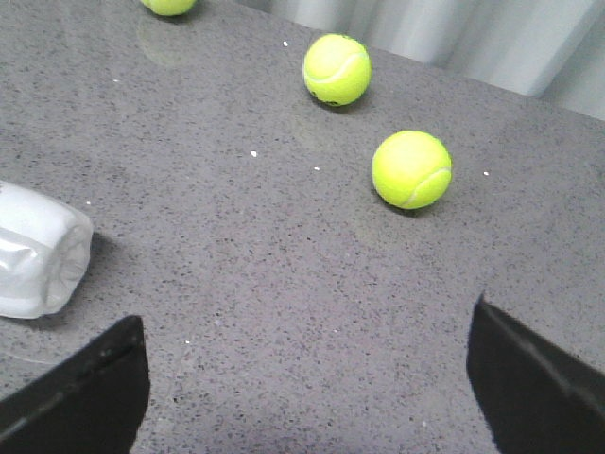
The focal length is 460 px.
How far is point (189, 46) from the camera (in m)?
0.497
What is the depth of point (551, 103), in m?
0.632
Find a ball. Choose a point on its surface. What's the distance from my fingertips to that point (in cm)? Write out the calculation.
Where the fingertips would meet: pixel (311, 343), depth ≈ 11.7 cm
Ball: pixel (337, 68), depth ≈ 44.0 cm
Ahead = object depth - fingertip depth = 44.0 - 11.7 = 32.3 cm
Right of the fingertips ≈ 3.2 cm
Down from the fingertips ≈ -17.1 cm
Total distance = √(ahead² + right² + down²) = √(32.3² + 3.2² + (-17.1)²) = 36.7 cm
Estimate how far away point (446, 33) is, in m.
0.564
